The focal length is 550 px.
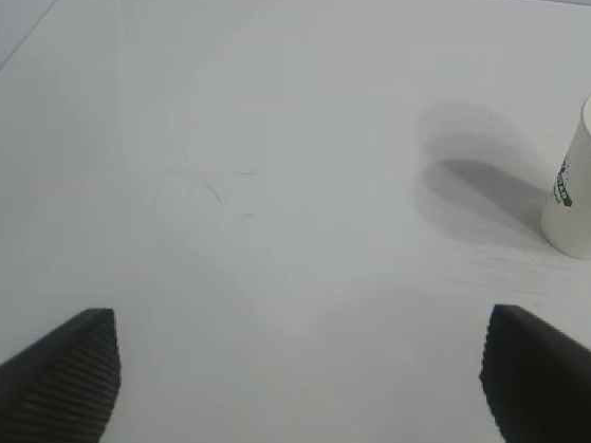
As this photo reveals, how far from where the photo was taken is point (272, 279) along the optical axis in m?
0.415

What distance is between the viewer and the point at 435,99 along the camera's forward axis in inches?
21.17

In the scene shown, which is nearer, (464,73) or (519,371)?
(519,371)

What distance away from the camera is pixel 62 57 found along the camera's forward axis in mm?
562

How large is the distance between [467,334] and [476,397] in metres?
0.045

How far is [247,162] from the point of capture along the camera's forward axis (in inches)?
19.08

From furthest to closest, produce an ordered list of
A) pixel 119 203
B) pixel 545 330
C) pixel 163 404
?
1. pixel 119 203
2. pixel 163 404
3. pixel 545 330

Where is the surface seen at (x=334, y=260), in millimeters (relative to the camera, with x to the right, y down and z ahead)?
(31, 31, 426)

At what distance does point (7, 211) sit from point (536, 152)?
0.457 meters

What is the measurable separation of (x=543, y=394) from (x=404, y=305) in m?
0.309

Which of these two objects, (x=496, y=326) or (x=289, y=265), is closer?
(x=496, y=326)

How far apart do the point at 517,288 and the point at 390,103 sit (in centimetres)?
21.8

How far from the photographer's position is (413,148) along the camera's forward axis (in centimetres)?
49.8

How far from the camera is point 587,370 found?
0.090 meters

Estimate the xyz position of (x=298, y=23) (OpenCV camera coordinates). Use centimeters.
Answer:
(0.4, -21.9, 60.5)

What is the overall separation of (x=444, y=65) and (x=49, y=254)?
0.419 metres

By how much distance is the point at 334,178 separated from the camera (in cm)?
47.6

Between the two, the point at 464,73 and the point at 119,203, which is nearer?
the point at 119,203

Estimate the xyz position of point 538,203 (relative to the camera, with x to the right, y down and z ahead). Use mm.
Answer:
(206, -15, 461)

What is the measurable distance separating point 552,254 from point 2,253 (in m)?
0.426

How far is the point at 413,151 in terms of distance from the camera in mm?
496

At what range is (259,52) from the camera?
575 millimetres

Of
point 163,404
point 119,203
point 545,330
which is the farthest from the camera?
point 119,203
